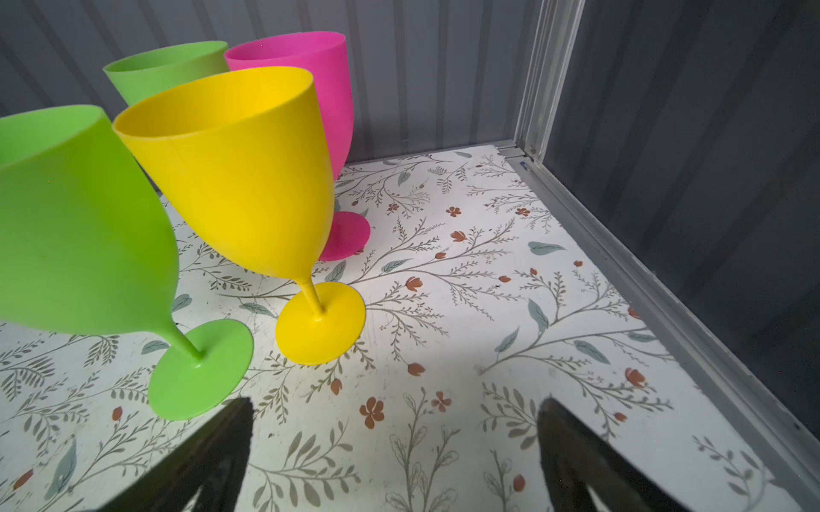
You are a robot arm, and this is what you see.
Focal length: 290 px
* **fingertip-to-pink plastic goblet at (329, 50) lateral offset:** 39 millimetres left.
* **the squat green plastic goblet at (89, 260) L-R distance from jaws:** 126 millimetres left.
* **fingertip-to-green cup at (146, 73) distance:** 244 millimetres.
* **Wrist camera up/down from the gripper axis toward the squat green plastic goblet at (89, 260):** Up.
* **Wrist camera up/down from the gripper axis toward the pink plastic goblet at (329, 50):** Up.
* **forward end effector travel left to the pink plastic goblet at (329, 50):** 157 millimetres.
